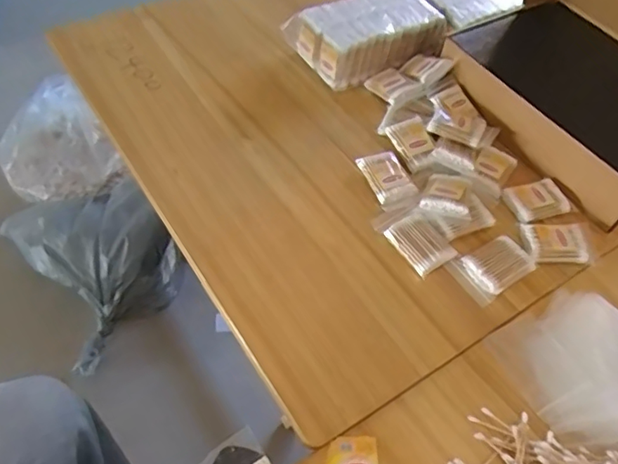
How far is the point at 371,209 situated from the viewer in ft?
2.272

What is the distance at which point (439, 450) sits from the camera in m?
0.529

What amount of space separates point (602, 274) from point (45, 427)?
2.102 feet

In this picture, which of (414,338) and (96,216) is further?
(96,216)

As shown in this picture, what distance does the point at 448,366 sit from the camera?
1.904 ft

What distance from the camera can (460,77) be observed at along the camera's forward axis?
79.2cm

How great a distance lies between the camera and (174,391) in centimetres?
103.6

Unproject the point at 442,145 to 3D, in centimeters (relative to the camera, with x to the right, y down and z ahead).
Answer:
(18.4, -11.8, 74.9)

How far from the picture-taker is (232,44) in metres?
0.963

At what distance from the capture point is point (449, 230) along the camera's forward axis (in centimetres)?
66.6

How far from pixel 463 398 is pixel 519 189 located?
29.5 cm

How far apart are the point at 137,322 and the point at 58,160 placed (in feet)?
1.350

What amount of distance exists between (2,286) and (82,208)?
0.943ft

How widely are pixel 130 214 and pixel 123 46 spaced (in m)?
0.384

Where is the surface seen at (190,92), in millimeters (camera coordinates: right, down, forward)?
(-171, -201, 787)

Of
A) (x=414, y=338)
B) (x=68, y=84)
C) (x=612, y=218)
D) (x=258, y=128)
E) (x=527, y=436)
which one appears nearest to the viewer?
(x=527, y=436)

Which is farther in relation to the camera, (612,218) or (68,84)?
(68,84)

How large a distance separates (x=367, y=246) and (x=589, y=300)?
0.839ft

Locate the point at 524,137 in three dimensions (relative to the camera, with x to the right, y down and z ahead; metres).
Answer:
(0.296, -0.130, 0.747)

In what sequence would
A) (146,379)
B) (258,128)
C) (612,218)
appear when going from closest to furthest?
(612,218)
(258,128)
(146,379)

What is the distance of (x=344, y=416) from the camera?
53.9cm

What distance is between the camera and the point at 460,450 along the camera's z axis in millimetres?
529

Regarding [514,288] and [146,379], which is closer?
[514,288]
